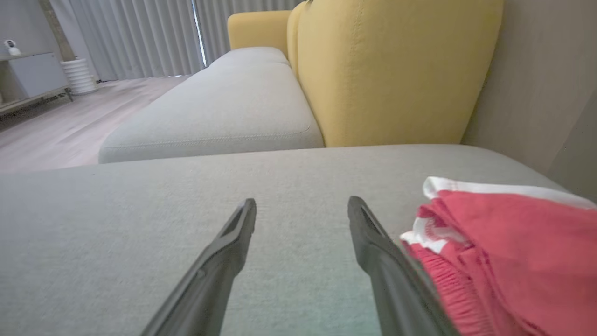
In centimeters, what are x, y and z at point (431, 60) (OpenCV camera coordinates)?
(24.0, -22.9, 40.9)

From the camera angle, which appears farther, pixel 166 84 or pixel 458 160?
pixel 166 84

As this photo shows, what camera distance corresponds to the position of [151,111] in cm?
64.1

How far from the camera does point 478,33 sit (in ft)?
1.27

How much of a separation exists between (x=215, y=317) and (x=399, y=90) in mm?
485

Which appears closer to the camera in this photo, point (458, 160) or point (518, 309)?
point (518, 309)

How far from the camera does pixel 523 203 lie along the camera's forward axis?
152 millimetres

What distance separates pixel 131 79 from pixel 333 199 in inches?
164.07

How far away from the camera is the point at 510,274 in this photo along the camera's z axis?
0.11 m

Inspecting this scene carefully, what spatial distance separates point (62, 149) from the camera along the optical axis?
1348mm

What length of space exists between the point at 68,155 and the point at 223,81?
1.14 metres

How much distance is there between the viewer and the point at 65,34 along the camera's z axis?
2531 millimetres

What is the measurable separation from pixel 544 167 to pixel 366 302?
1.451ft

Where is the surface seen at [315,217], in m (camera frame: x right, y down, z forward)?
(0.017, 0.031, 0.230)

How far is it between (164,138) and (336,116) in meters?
0.40

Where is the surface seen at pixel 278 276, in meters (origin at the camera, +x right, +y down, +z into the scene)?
(-0.016, 0.070, 0.178)

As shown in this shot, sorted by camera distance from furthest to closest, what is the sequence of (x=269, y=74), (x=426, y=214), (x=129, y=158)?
(x=269, y=74), (x=129, y=158), (x=426, y=214)

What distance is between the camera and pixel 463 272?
0.425ft

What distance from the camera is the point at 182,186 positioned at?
0.930ft

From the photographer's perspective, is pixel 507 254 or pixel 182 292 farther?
pixel 507 254

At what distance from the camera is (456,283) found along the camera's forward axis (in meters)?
0.13

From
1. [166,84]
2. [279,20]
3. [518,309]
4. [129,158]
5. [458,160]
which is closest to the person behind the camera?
[518,309]

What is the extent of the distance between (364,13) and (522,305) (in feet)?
1.47
